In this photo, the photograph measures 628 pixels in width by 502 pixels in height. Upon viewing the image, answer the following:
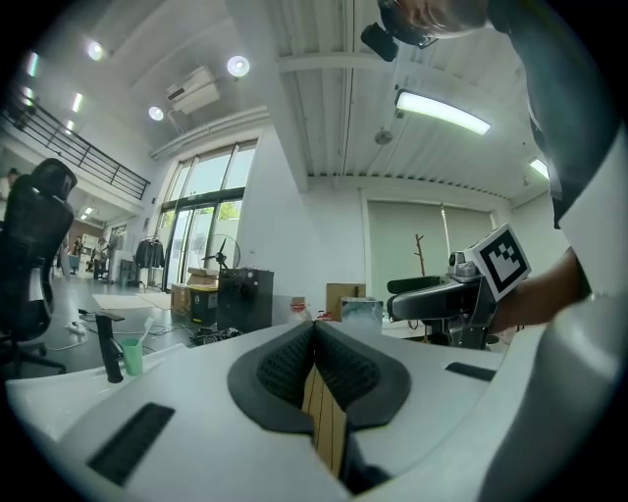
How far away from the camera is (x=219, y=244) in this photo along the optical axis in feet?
10.24

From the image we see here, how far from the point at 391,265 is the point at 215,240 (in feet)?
12.57

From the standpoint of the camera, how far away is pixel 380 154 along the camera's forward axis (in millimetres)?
2105

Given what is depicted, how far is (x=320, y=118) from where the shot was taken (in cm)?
155.4

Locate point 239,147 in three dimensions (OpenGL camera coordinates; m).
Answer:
(-2.337, 3.209, -3.837)

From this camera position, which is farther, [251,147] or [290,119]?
[251,147]

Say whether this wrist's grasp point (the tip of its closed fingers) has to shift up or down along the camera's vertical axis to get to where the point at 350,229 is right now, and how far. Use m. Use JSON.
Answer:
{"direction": "up", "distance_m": 0.410}

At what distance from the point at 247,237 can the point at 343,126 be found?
2.50 meters

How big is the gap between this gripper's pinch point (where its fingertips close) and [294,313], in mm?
1857

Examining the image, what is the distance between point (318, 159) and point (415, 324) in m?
3.32

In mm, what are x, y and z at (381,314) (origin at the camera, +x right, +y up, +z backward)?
(867, -843, -1751)

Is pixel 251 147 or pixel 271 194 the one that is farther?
pixel 251 147

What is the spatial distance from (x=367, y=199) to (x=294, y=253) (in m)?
1.73

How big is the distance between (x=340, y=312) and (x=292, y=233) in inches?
62.43

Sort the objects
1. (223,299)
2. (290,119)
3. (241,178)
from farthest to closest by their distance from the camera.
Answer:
(241,178), (223,299), (290,119)

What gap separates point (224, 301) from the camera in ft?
5.69

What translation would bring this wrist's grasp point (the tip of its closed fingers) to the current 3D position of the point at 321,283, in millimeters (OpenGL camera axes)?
(109, -533, -2383)

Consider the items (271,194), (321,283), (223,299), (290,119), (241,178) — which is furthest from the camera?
(241,178)

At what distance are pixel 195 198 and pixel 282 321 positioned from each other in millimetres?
4120

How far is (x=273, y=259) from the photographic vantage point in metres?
2.66

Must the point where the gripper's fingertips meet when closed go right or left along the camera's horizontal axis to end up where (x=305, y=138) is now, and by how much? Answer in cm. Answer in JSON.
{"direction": "left", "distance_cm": 14.0}

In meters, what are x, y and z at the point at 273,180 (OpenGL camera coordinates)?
(-0.887, 1.485, -2.975)

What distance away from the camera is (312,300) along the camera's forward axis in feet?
8.05

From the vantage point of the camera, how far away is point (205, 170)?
3837 mm

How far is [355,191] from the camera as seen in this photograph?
2.76 meters

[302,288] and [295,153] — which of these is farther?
[302,288]

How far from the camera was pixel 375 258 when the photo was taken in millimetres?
2576
